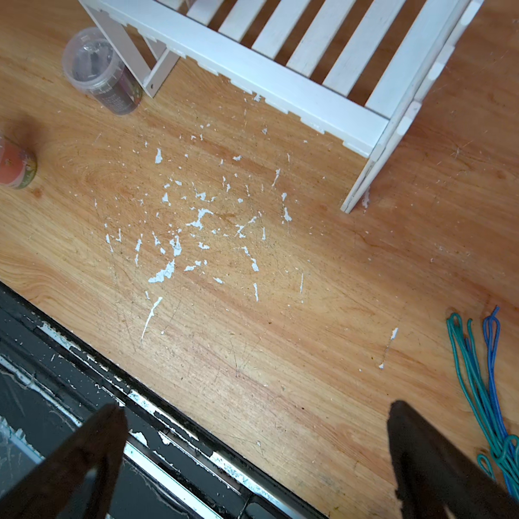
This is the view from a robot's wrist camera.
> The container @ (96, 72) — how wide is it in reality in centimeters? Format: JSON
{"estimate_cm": 5.6}
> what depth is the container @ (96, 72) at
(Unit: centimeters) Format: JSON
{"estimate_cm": 32.9}
